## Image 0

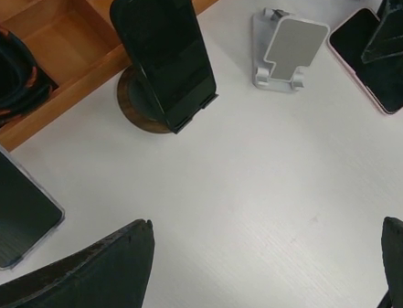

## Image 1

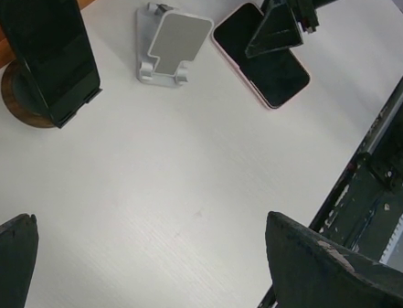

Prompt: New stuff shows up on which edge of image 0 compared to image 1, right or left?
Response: left

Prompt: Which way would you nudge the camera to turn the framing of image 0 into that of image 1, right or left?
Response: right

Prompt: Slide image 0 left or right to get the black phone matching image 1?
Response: left

